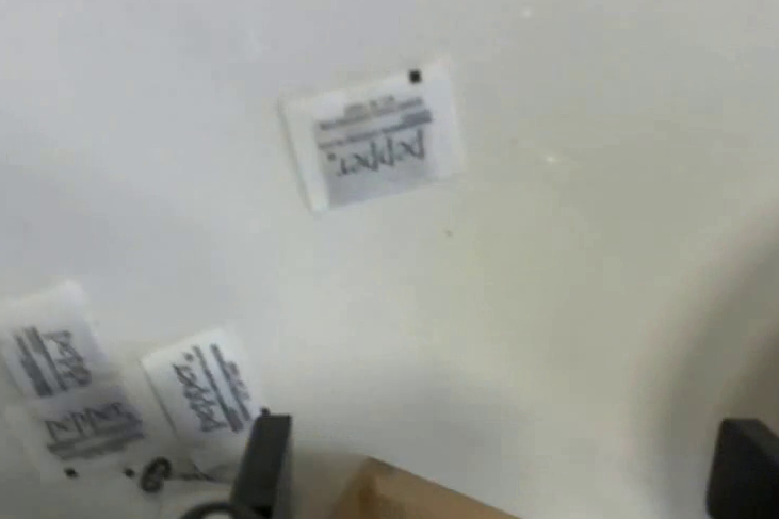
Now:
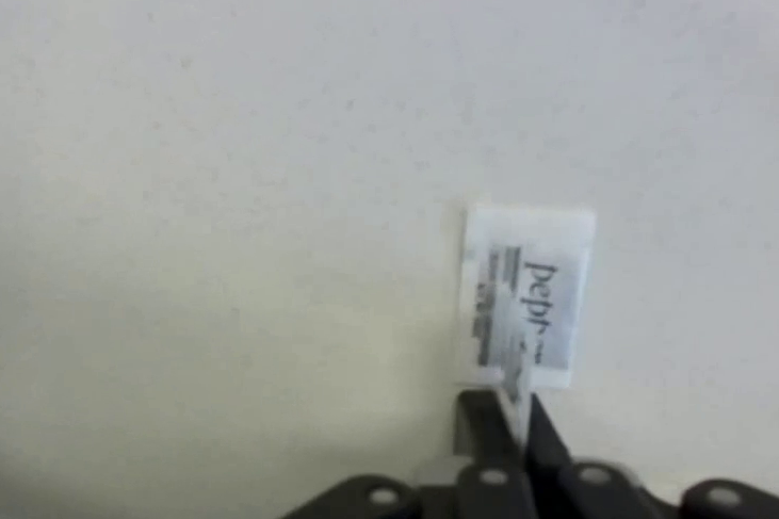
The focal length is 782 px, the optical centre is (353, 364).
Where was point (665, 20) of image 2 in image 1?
[150, 130]
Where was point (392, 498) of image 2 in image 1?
on the gripper
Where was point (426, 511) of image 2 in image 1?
on the gripper
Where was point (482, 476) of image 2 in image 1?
on the gripper
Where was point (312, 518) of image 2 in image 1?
on the gripper
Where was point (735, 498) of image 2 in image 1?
on the gripper
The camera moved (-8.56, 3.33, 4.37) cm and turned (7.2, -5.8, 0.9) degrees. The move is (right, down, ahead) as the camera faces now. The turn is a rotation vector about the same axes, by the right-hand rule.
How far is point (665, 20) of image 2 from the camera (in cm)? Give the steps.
Match in image 1: (150, 130)
Lens distortion: small
With the camera's turn undone = (150, 130) rotated by (-7.2, 5.8, -0.9) degrees = (234, 240)
Disparity in x = 234 - 665 = -431 px
Pixels from centre = 234 - 353 = -119 px
Depth = (focal length × move right - pixels from centre × move ahead) / disparity = (782 × (-8.56) - (-119) × 4.37) / (-431) = (-6693.92 - (-520.03)) / (-431) = -6173.89 / (-431) = 14.3 cm
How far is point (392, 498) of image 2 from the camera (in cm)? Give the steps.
Match in image 1: it moves with the camera, so can't triangulate
Estimated depth ≈ 11.9 cm
